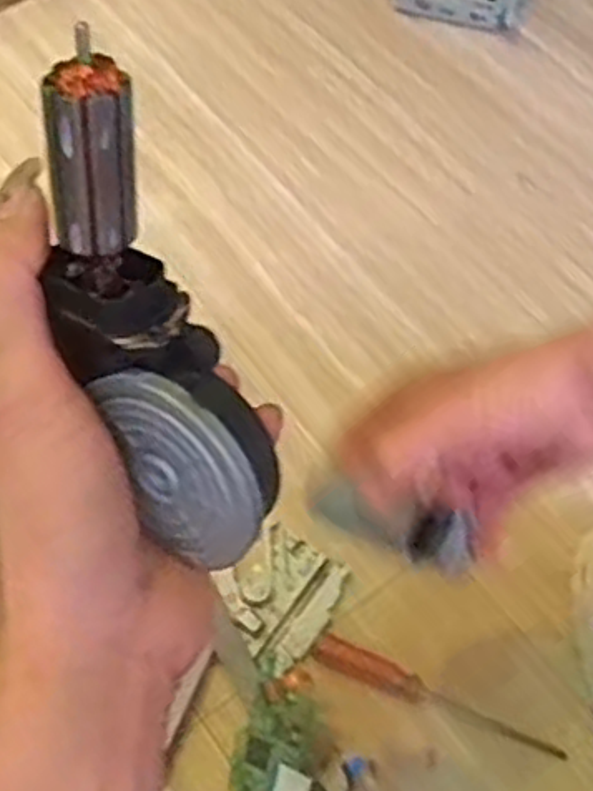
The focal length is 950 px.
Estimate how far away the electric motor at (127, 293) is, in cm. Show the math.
Edge pixels: (41, 77), (233, 566)
Physical span ≈ 13.6 cm
Span in the image = √((233 − 41)² + (566 − 77)²) = 525 px
Depth = focal length × physical span / span in the image = 950 × 13.6 / 525 = 24.6 cm
